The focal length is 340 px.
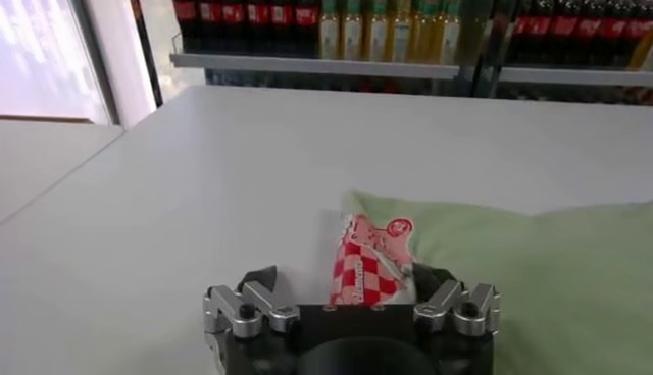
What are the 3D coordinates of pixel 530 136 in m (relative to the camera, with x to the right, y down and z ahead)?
(0.271, -0.074, 0.450)

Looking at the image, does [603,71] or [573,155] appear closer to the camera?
[573,155]

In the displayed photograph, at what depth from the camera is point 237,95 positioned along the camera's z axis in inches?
21.23

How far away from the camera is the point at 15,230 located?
0.865 ft

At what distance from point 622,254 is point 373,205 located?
0.20m

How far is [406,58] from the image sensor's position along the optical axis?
1031 mm

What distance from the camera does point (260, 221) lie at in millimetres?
287

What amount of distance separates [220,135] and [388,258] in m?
0.28

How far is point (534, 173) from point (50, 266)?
45.3 cm

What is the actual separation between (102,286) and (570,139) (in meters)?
0.55

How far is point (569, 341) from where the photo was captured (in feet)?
0.65

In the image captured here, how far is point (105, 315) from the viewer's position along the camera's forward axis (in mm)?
206

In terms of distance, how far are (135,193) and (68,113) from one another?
197.1 centimetres

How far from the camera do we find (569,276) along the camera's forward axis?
24.0 centimetres

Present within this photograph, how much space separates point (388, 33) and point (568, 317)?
3.155 ft

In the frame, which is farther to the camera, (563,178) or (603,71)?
(603,71)

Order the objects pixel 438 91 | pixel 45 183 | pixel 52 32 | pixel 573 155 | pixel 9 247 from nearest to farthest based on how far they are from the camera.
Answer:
pixel 9 247 < pixel 45 183 < pixel 573 155 < pixel 438 91 < pixel 52 32

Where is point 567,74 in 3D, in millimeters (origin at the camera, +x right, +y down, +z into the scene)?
(735, -358, 1024)

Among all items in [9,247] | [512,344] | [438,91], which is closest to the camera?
[512,344]

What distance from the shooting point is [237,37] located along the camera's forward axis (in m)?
1.01

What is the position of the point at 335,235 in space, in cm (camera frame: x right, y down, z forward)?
(0.4, 3.7, 27.5)

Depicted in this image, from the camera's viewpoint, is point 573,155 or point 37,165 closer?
point 37,165

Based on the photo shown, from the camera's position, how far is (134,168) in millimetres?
347
